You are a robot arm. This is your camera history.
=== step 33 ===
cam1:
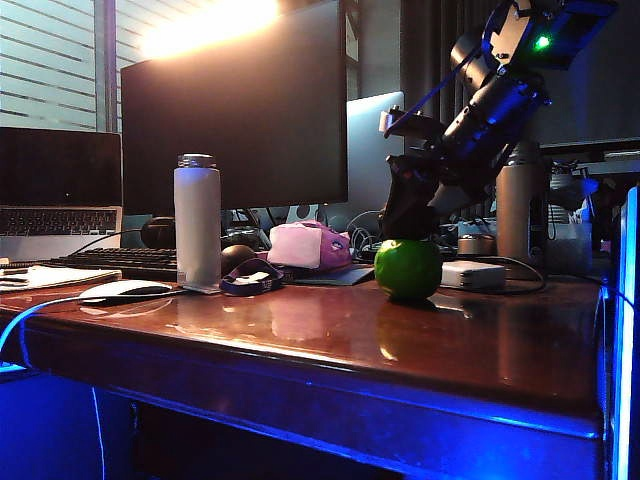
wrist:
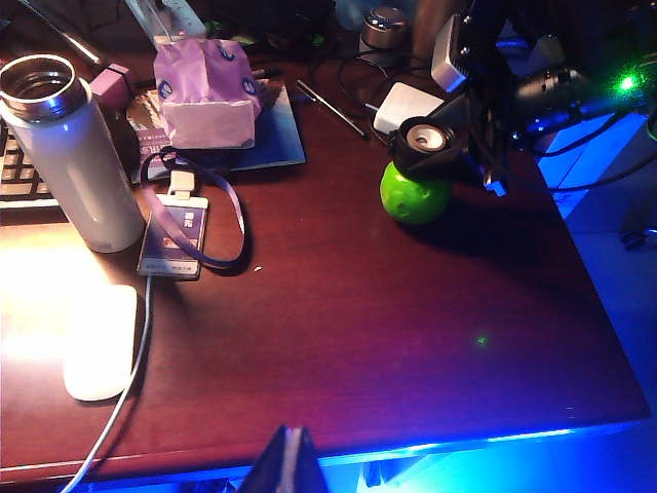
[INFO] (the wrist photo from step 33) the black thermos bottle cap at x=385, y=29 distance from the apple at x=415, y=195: 0.31m.
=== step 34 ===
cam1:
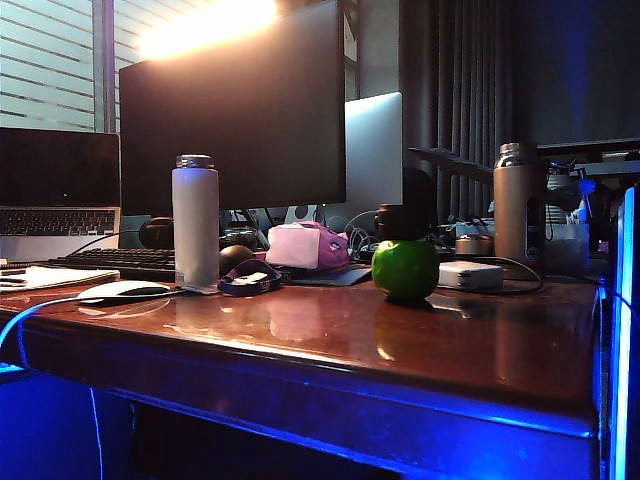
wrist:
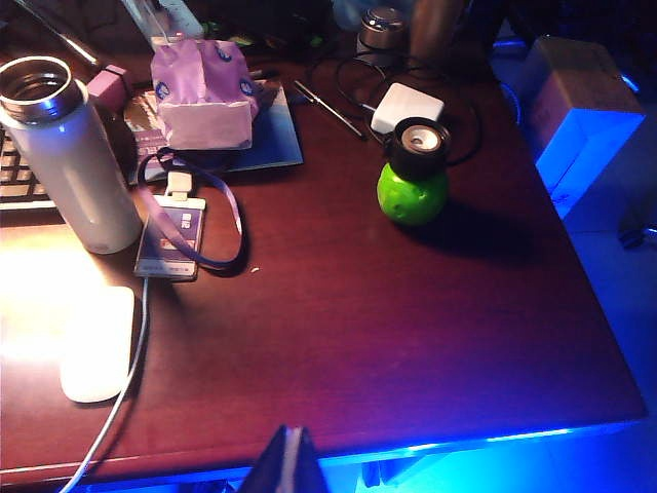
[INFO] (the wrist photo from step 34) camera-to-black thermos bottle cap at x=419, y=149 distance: 0.47m.
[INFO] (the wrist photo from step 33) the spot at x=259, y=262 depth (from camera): 0.51m.
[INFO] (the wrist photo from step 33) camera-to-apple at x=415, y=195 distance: 0.50m.
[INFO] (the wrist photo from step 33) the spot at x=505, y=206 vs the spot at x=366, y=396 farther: The spot at x=505, y=206.
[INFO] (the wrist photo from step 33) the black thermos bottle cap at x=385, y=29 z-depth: 0.67m.
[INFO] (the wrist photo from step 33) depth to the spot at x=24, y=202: 0.51m.
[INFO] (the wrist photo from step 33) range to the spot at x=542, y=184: 0.61m.
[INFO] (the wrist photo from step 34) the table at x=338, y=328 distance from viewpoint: 0.48m.
